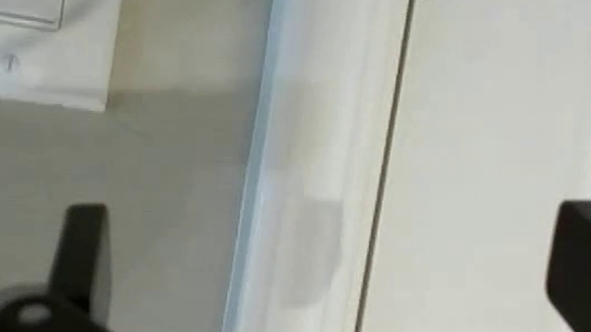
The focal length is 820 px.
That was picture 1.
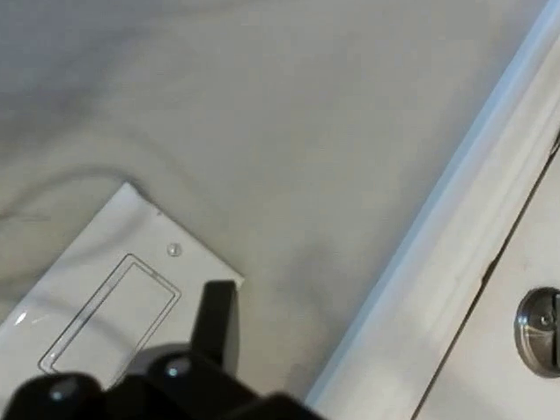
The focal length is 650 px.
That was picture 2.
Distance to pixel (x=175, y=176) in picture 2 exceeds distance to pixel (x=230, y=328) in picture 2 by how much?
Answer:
20.1 centimeters.
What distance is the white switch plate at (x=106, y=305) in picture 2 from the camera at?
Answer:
30.6 centimeters.
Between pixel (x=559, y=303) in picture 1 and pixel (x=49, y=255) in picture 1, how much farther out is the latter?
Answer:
15.5 centimeters.
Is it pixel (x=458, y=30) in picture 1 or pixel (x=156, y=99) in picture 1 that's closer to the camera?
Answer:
Pixel (x=156, y=99) in picture 1.
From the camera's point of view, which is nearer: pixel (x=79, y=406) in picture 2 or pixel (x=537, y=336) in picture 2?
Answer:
Pixel (x=79, y=406) in picture 2.
